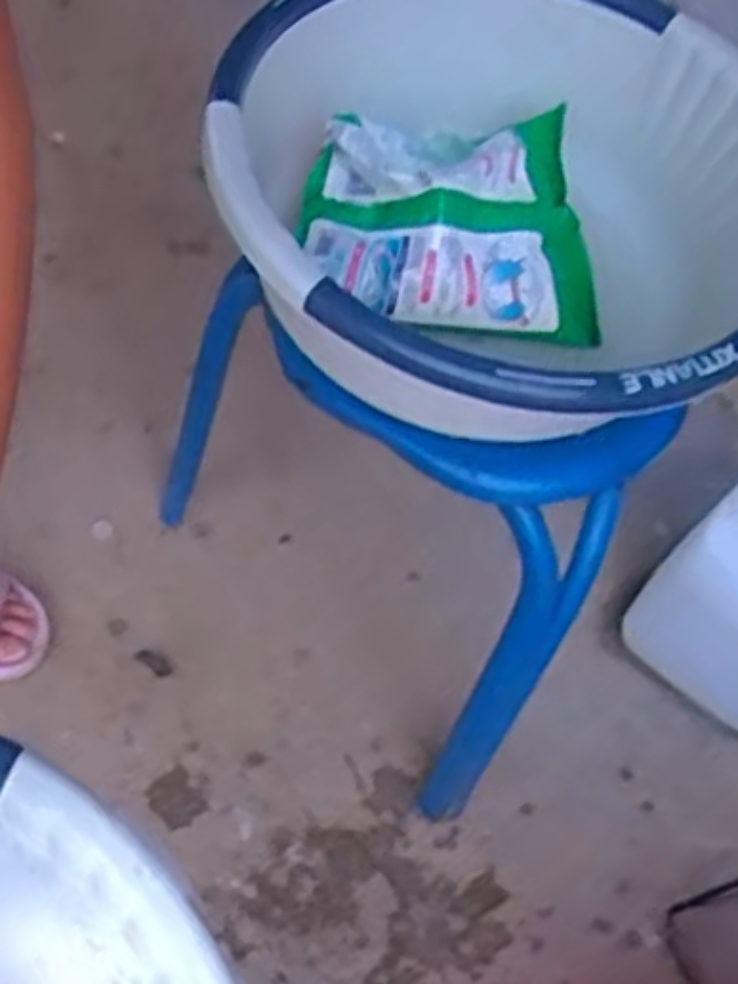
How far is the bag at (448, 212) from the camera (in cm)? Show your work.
Edge pixels: (295, 237), (584, 239)
True size ≈ 18.1 cm
Apparent size = √((584 - 295)² + (239 - 237)²) = 289 px
Focal length ≈ 1180 px
Depth = focal length · true size / apparent size = 1180 · 18.1 / 289 = 73.9 cm
